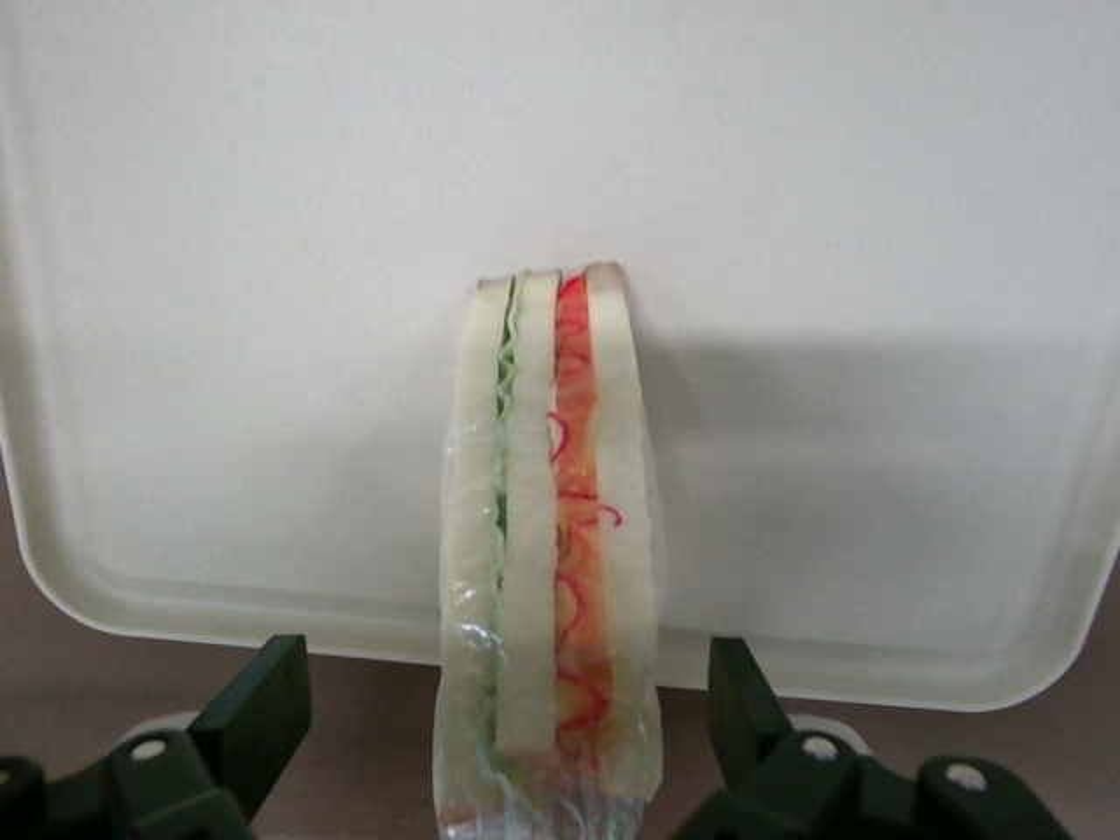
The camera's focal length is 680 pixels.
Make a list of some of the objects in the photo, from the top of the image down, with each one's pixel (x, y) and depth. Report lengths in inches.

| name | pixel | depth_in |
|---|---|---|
| white plastic tray | [870, 252] | 8.2 |
| wrapped sandwich | [548, 714] | 5.6 |

